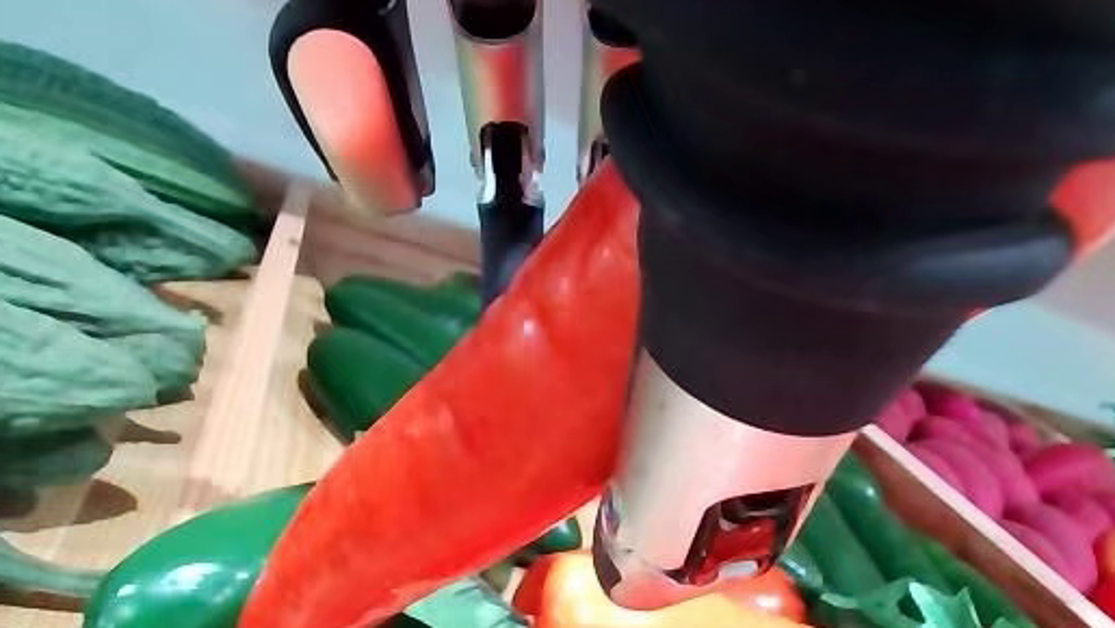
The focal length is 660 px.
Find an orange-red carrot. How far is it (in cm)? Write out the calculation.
Location: (447, 445)
Opposite edges: (398, 401), (543, 531)
Size in pixels = sqrt((543 - 398)^2 + (531 - 401)^2) = 195 px
True size ≈ 3.6 cm
Distance from the camera = focal length * true size / size in pixels = 660 * 3.6 / 195 = 12.2 cm
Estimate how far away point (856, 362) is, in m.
0.068
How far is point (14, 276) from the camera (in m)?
0.220
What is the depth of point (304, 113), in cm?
11.5
